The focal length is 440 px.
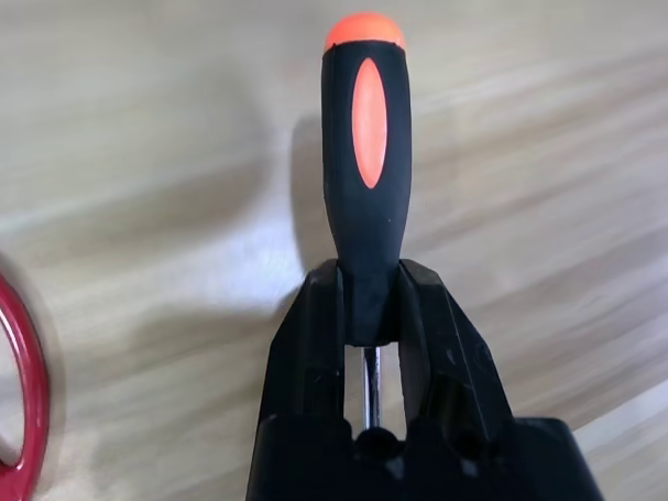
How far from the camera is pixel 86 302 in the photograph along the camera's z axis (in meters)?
0.139

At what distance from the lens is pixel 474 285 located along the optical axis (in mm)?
164

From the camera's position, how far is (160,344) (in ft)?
0.463

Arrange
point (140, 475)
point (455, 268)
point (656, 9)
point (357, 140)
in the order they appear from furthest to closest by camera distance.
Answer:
point (656, 9)
point (455, 268)
point (140, 475)
point (357, 140)

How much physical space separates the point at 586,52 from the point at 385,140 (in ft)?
0.480

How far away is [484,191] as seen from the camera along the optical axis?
17.2 centimetres

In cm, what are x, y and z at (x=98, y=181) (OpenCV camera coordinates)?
(-8.0, -2.4, 14.7)

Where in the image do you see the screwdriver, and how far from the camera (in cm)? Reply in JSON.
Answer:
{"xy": [368, 153], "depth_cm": 10.8}

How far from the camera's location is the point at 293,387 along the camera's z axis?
0.080m

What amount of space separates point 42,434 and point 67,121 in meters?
0.101

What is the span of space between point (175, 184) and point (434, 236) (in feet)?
0.314

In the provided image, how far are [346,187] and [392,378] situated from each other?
7.1cm

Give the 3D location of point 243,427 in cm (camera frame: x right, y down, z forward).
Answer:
(-2.9, 5.8, 14.1)

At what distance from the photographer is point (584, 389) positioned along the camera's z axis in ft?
0.538

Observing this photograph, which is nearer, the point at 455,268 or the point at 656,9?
the point at 455,268

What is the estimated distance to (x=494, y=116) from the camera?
7.05 inches

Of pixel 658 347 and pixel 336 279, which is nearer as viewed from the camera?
pixel 336 279

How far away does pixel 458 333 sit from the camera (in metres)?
0.091
